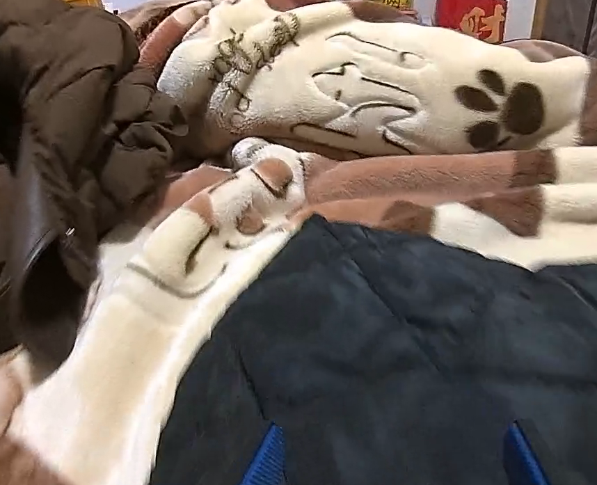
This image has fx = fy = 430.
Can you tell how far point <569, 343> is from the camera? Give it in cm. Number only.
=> 17
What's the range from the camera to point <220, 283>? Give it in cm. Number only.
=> 37
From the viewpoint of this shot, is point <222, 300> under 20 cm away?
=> No
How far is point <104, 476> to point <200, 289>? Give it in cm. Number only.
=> 18
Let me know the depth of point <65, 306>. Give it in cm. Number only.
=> 34
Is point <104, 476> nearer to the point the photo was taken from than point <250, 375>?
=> No
